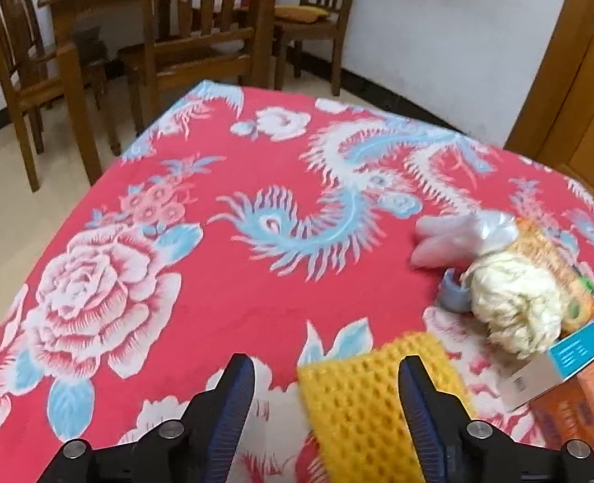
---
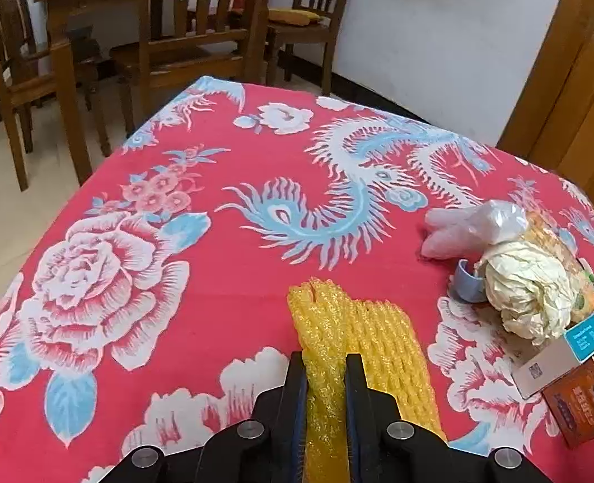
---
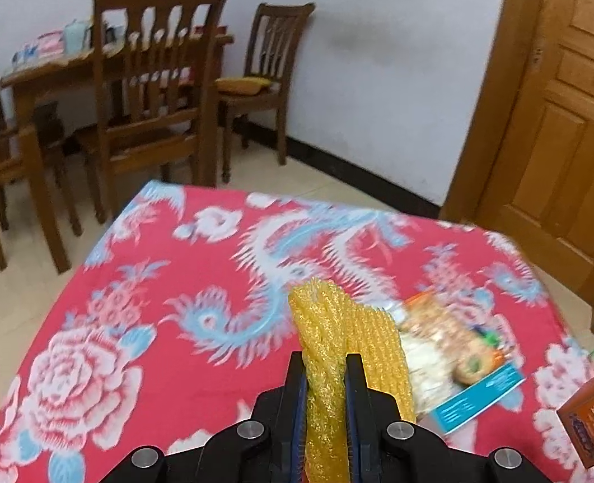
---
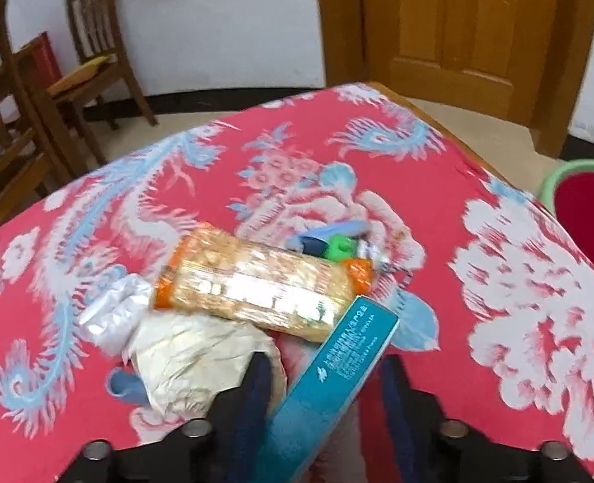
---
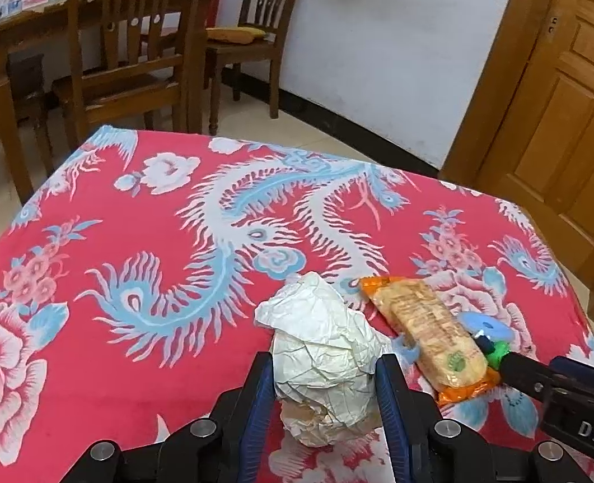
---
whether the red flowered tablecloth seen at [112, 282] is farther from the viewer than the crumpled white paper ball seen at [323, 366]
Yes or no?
Yes
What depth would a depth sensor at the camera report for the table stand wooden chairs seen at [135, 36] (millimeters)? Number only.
736
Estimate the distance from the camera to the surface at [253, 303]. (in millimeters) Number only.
219
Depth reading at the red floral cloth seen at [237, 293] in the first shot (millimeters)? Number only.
200
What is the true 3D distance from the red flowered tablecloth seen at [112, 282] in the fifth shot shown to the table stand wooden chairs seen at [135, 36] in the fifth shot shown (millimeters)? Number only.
843
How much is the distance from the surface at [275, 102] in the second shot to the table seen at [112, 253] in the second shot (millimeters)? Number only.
254
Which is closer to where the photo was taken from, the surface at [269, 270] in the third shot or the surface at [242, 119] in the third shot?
surface at [269, 270] in the third shot
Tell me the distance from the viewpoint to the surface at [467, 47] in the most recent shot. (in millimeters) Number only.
1035
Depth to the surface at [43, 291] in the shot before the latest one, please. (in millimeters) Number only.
229
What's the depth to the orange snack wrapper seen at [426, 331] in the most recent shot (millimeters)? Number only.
194
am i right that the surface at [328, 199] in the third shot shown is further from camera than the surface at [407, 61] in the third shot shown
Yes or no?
Yes
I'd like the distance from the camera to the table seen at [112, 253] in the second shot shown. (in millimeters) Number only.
196
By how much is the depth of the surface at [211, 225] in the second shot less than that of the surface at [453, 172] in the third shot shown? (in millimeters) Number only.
1137
